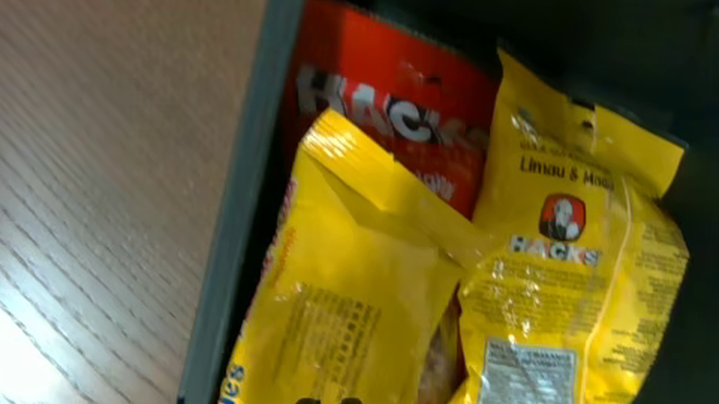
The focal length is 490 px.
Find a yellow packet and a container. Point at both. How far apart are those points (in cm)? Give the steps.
Yellow packet: at (373, 246), depth: about 13.3 cm
Container: at (670, 50), depth: about 16.8 cm
Difference in the image plane: about 12.7 cm
Depth difference = 16.8 - 13.3 = 3.5 cm
Distance = sqrt(difference in the image plane^2 + depth difference^2) = sqrt(12.7^2 + 3.5^2) = 13.2 cm
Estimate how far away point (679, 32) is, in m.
0.157
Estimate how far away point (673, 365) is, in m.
0.199
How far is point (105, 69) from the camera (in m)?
0.178
